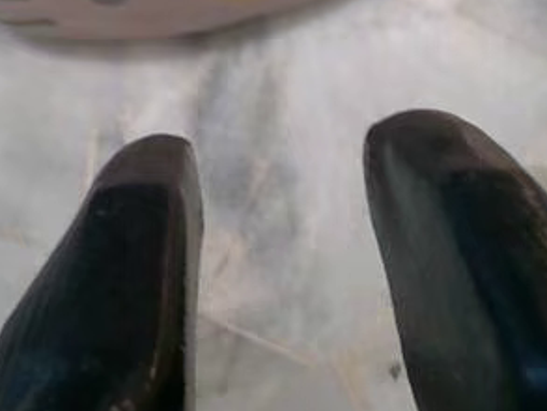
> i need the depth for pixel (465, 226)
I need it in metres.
Roughly 0.073 m.
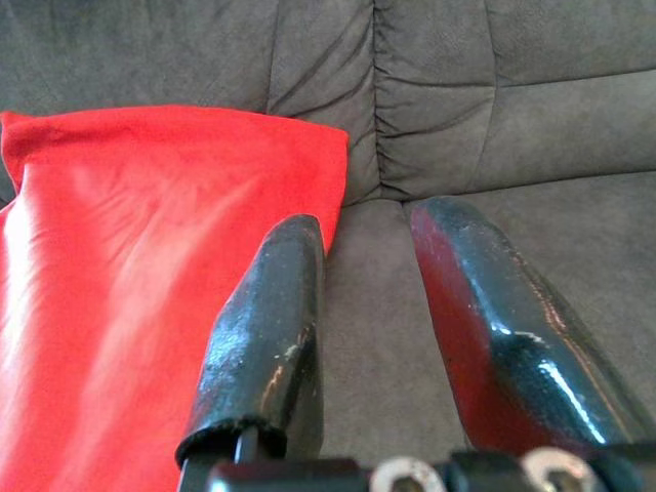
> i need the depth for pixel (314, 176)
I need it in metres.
Roughly 0.453 m.
